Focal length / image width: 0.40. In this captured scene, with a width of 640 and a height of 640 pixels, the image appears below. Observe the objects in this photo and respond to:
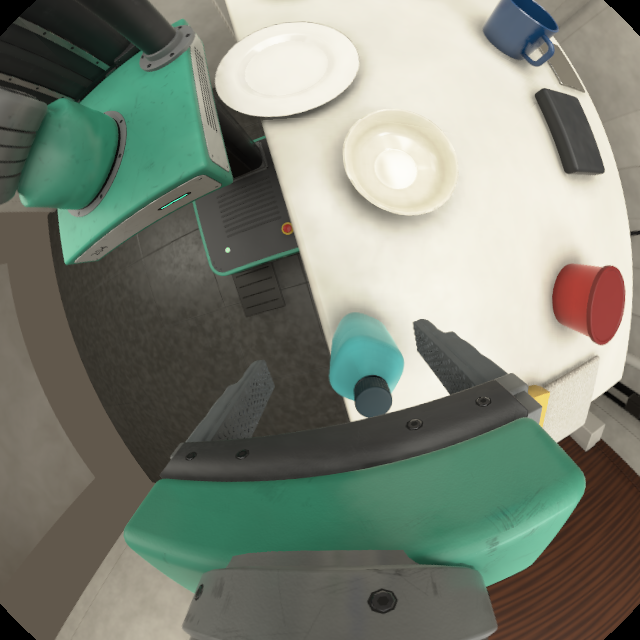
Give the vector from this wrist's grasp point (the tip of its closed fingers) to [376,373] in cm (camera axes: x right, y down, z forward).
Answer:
(2.9, 1.6, 1.3)

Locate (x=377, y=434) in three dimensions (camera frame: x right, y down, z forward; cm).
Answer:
(1.5, 3.0, 6.2)

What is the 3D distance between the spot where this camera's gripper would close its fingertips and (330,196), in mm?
198

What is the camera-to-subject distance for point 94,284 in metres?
1.323

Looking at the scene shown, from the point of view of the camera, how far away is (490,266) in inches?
11.22

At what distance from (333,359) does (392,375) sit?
58 mm

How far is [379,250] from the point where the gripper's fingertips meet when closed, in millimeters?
164

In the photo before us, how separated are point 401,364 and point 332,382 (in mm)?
63

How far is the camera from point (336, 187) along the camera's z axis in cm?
27.8

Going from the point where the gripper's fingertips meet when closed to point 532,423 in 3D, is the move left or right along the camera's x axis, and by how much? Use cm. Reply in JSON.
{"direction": "right", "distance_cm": 3.5}

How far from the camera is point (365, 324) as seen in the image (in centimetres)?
25.9

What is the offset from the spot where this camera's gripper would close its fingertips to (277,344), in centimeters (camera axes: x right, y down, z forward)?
(-23.6, 10.1, 113.8)

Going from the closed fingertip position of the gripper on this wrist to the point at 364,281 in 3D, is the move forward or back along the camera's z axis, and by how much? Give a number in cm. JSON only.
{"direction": "forward", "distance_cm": 12.1}

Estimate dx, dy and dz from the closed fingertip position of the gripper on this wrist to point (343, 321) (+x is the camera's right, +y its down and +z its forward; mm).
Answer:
(12, -25, 110)

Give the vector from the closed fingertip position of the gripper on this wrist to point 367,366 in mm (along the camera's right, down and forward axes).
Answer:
(23, 11, 16)

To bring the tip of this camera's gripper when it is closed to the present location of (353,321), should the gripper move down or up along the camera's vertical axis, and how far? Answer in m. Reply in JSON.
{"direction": "up", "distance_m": 0.025}

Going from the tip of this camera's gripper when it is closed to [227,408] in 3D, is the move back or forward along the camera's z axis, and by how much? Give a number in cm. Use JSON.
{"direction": "back", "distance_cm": 5.9}

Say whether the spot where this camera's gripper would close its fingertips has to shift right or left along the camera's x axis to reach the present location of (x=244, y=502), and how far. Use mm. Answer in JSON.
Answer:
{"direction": "left", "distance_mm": 33}

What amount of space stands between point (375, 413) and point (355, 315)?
0.136m

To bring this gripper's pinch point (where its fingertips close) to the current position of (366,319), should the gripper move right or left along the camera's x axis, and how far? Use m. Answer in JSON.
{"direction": "right", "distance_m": 0.037}
